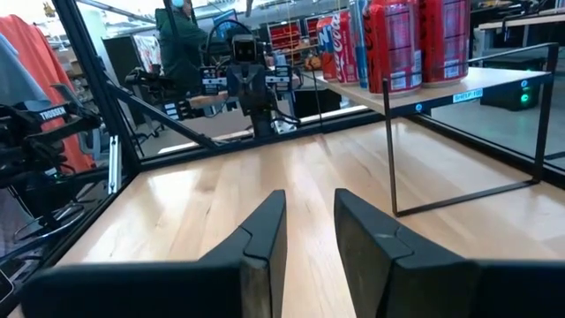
measured fingertip distance to the red cola can located at <391, 26>: 29.8 centimetres
